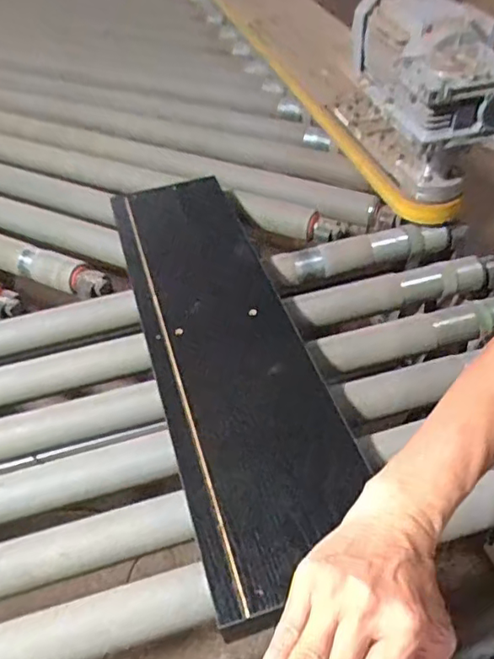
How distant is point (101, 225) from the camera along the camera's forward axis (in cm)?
94.9

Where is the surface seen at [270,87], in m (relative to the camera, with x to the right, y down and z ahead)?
(0.049, -0.498, 1.198)

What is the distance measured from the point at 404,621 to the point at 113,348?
53.0 cm

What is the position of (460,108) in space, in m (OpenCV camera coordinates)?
(0.288, -0.297, 0.773)

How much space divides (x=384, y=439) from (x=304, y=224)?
0.437 m

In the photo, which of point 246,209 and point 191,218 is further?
point 246,209

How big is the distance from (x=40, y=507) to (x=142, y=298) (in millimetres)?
283

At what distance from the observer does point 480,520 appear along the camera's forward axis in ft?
1.853

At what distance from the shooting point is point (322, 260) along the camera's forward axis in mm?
864

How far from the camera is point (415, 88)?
0.745 meters

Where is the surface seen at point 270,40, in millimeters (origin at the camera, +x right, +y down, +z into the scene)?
(57, -697, 1405)

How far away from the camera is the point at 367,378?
2.248 feet

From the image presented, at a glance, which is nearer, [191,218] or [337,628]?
[337,628]

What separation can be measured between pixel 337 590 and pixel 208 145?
96.1 cm

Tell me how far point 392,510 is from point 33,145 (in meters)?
1.031

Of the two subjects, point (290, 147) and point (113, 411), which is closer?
point (113, 411)

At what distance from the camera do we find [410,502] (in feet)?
1.242

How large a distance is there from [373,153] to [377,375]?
409mm

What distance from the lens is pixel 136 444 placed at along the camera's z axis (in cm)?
62.2

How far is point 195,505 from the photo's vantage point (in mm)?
529

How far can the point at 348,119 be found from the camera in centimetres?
100.1

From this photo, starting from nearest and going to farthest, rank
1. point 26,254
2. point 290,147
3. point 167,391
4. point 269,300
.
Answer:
point 167,391 < point 269,300 < point 26,254 < point 290,147

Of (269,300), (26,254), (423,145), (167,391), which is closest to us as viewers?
(167,391)
